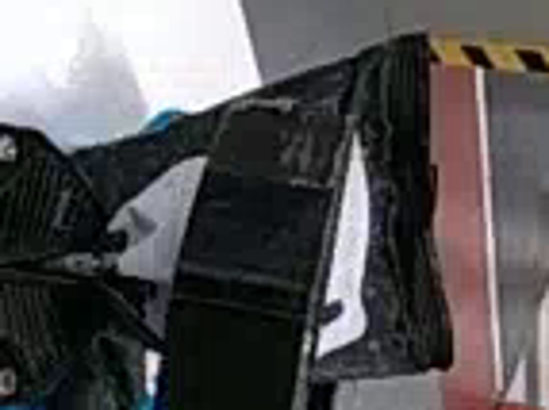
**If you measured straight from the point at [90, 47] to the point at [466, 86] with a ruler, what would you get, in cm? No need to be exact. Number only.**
319

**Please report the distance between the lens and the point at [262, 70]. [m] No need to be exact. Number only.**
2.17

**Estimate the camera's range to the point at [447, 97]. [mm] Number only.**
3364

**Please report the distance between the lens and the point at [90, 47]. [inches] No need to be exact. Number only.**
22

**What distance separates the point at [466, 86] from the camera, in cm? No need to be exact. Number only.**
357

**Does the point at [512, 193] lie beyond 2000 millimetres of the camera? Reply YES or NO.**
YES

